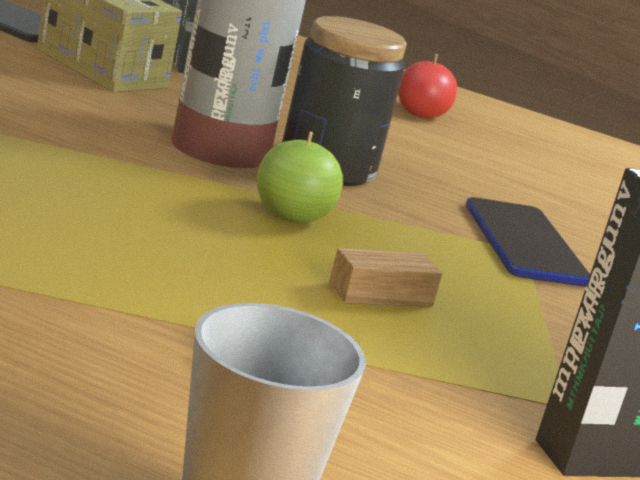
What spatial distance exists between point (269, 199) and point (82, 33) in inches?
13.50

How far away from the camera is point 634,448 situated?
31.47 inches

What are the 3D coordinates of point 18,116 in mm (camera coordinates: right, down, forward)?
(-255, -105, 1142)

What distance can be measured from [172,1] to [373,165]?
0.384 metres

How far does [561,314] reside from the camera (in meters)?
1.014

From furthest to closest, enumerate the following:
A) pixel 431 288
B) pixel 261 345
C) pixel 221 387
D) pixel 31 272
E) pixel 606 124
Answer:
pixel 606 124 > pixel 431 288 > pixel 31 272 > pixel 261 345 > pixel 221 387

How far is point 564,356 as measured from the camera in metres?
0.800

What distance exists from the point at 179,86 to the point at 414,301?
45.6 cm

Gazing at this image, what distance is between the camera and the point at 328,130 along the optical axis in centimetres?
113.8

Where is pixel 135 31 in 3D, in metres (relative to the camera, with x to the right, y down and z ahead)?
(-0.170, -0.192, 1.244)

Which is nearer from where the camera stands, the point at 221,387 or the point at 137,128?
the point at 221,387

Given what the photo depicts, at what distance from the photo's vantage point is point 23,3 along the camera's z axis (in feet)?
4.818

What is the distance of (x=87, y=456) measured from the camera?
70.1 cm

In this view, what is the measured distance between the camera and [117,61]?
4.086ft

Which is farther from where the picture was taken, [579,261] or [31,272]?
[579,261]

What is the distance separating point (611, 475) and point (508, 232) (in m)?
0.353

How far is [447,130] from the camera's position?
4.554ft
